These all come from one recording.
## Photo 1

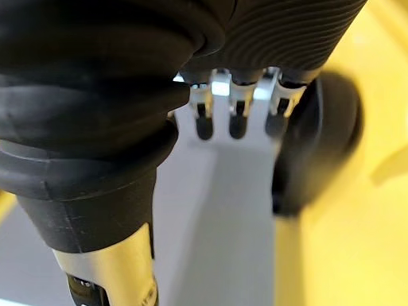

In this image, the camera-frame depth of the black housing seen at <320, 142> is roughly 22.3 cm.
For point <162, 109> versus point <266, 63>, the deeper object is point <266, 63>.
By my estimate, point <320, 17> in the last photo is 7.0 cm from the camera.
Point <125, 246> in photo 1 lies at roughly 7.5 cm from the camera.
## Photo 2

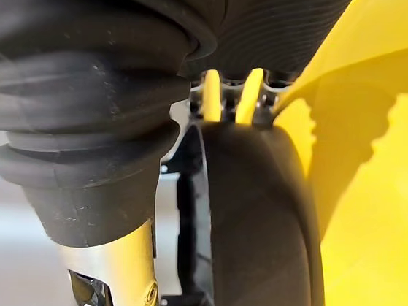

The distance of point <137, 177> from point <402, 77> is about 11.3 cm.
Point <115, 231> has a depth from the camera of 7.0 cm.
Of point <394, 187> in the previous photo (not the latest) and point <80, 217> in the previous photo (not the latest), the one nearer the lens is point <80, 217> in the previous photo (not the latest).
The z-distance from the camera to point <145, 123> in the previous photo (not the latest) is 6.1 cm.
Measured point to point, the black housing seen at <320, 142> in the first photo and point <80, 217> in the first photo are 21.6 cm apart.
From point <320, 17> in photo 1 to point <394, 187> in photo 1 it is 15.0 cm.
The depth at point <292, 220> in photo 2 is 13.0 cm.
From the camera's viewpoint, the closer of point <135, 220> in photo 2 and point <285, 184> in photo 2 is point <135, 220> in photo 2.
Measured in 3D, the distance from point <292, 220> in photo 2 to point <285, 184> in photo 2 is 2.1 cm.
